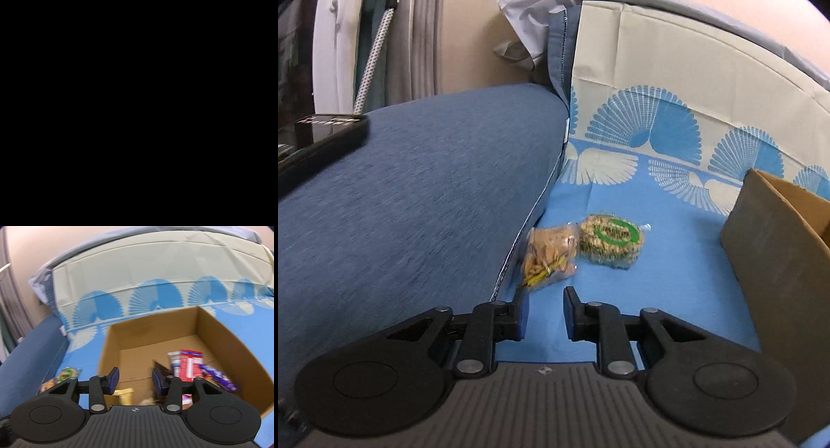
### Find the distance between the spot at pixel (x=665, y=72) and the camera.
approx. 452 millimetres

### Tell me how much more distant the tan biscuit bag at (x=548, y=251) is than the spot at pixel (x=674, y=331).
approx. 157 millimetres

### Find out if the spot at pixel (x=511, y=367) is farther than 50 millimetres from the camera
yes

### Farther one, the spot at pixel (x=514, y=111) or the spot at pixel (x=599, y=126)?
the spot at pixel (x=599, y=126)

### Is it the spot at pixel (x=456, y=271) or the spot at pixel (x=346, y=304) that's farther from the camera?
the spot at pixel (x=456, y=271)

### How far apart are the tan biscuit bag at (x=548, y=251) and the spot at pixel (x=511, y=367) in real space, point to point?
approx. 177 millimetres

